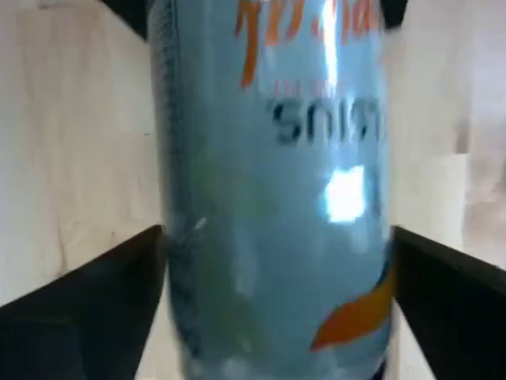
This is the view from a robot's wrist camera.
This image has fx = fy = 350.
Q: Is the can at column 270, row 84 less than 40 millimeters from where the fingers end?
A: no
